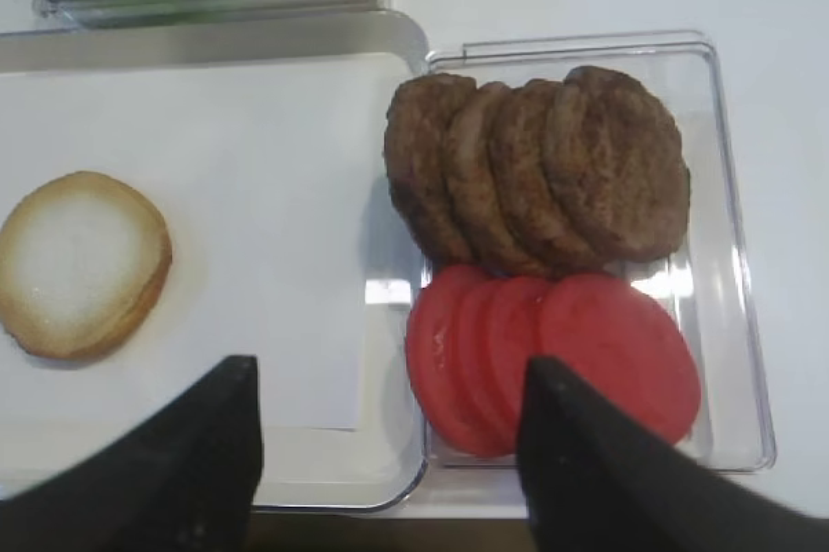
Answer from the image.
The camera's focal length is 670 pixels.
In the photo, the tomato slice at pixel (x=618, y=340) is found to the right of the gripper.
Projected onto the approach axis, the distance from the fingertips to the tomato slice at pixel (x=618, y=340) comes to 15.5 centimetres.
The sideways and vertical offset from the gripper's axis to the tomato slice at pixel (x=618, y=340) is 10.0 centimetres right and 6.8 centimetres down.
